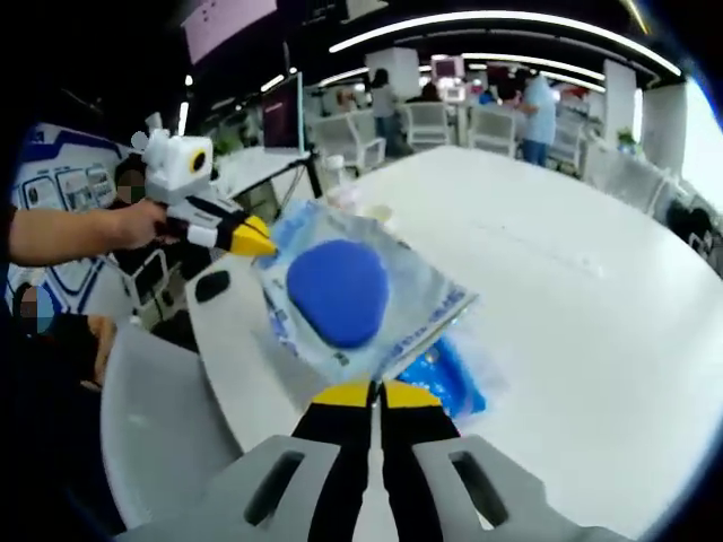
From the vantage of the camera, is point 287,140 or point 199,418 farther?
point 287,140

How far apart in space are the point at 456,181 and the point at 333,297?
0.624 m

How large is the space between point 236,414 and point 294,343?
18.6 centimetres

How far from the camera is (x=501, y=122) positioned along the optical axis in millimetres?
1742

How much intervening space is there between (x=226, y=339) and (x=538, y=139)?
2.662 m

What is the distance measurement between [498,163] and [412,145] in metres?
2.177

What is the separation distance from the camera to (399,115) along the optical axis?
283.2 cm

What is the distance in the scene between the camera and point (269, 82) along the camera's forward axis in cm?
371.8

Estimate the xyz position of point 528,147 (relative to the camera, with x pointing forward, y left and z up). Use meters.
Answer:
(1.755, -1.548, 1.269)

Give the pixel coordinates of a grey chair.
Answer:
[158,418]

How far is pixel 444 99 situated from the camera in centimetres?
257.7

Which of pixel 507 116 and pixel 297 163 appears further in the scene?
pixel 507 116

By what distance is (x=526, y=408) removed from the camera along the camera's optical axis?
20.1 centimetres

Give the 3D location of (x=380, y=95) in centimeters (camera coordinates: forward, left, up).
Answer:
(268.8, -11.5, 253.8)

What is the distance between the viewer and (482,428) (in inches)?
7.87

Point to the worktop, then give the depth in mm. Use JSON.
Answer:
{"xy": [566, 295], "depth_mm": 298}

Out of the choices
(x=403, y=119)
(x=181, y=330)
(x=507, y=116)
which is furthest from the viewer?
(x=403, y=119)

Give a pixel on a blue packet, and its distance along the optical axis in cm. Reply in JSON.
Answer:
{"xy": [446, 379], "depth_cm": 22.8}

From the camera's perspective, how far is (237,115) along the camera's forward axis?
3737 mm

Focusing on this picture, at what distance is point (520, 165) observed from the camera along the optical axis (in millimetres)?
738
